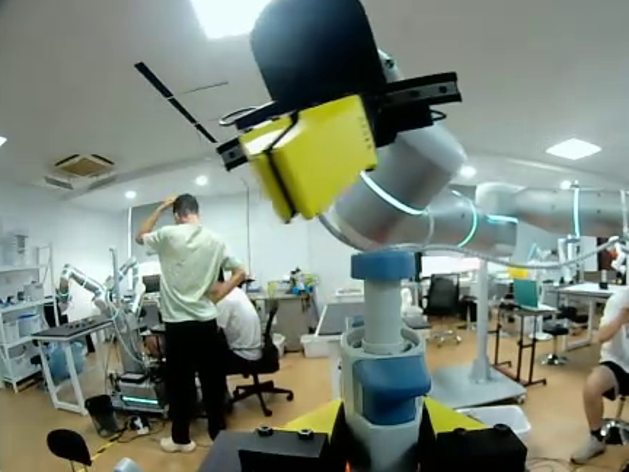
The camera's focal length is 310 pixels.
**Question:** Which one is more in the foreground, the spot at pixel 141,214 or the spot at pixel 463,300?
**Answer:** the spot at pixel 463,300

**Question:** When you look at this picture and think about how far things are from the camera, which would you say is nearer, the spot at pixel 495,290 or the spot at pixel 385,25?
**Answer:** the spot at pixel 385,25

**Question:** Looking at this photo, is the spot at pixel 245,335 farther from the camera than the spot at pixel 136,147? Yes or no?
**Answer:** no

